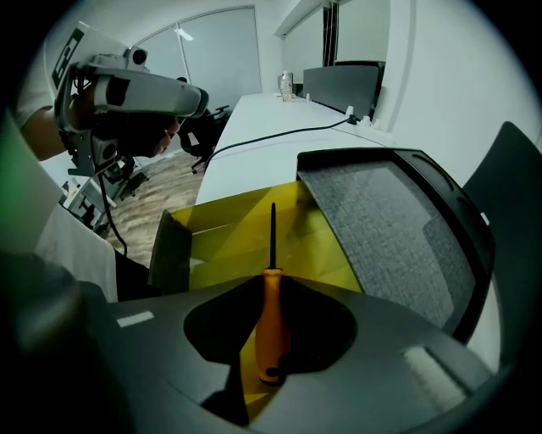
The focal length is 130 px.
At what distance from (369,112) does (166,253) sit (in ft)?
2.400

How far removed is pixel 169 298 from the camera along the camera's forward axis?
42 millimetres

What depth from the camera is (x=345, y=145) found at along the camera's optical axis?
28.8cm

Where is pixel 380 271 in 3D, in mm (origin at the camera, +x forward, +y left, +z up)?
(62, -69, -37)

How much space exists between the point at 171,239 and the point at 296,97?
1.408m

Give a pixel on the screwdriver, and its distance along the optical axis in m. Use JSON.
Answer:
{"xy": [272, 317], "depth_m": 0.092}

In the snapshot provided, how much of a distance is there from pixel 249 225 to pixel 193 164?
2245mm

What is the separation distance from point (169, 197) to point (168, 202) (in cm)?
7.4

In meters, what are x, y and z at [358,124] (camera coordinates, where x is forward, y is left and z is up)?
(0.320, -0.286, 0.296)

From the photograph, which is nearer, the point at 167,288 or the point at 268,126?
the point at 167,288

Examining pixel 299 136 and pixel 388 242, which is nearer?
pixel 388 242

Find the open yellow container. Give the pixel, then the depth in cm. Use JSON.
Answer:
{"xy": [246, 242], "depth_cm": 14.8}

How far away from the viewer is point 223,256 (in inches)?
5.52

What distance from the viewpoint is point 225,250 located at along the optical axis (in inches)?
5.67

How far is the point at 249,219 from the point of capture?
6.36 inches

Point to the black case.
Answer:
(397, 220)

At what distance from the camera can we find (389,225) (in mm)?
80

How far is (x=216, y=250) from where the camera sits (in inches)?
5.69

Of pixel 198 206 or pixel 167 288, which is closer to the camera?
pixel 167 288

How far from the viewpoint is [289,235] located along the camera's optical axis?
0.485 ft
